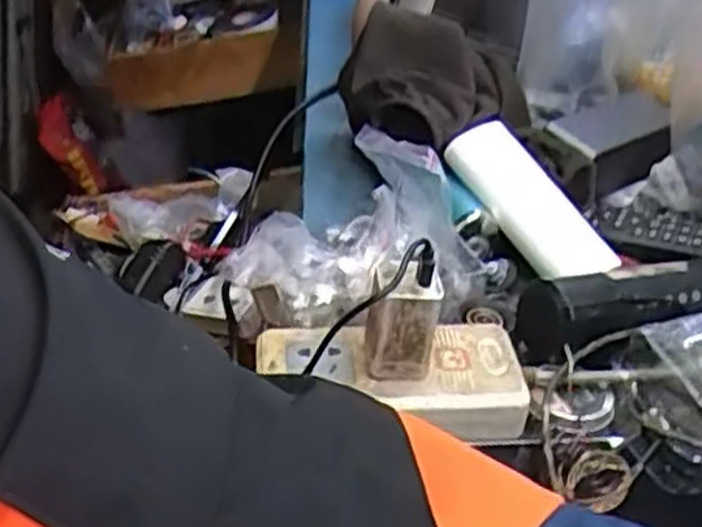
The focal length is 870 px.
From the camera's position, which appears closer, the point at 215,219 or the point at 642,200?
the point at 642,200

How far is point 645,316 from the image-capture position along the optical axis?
0.53 m

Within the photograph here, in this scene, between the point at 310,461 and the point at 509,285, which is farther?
the point at 509,285

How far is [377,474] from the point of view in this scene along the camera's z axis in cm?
22.3

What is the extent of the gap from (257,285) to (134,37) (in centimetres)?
92.9

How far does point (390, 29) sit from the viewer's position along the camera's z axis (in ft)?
1.94

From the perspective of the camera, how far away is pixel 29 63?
175.7 cm

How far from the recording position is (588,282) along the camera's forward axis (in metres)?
0.54

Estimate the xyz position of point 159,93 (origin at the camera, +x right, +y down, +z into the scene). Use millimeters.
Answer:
(-299, -266, 1349)

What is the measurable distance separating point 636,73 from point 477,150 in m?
0.17

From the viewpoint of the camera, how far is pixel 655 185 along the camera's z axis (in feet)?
2.20

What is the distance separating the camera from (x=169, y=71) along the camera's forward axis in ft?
4.35

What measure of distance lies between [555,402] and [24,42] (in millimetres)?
1558

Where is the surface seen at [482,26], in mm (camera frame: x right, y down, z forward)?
(91, -163, 607)

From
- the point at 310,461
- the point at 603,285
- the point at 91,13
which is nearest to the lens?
the point at 310,461

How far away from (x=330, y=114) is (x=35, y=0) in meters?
1.20

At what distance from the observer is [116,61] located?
1323 mm

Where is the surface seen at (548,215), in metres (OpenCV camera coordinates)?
(0.135, -0.033, 0.604)

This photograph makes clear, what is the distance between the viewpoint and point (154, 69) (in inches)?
52.86

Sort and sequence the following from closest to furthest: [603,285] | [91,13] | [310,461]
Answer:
1. [310,461]
2. [603,285]
3. [91,13]

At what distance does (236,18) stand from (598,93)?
715 millimetres

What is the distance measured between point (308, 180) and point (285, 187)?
0.18 meters

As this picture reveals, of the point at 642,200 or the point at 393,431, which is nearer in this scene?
the point at 393,431
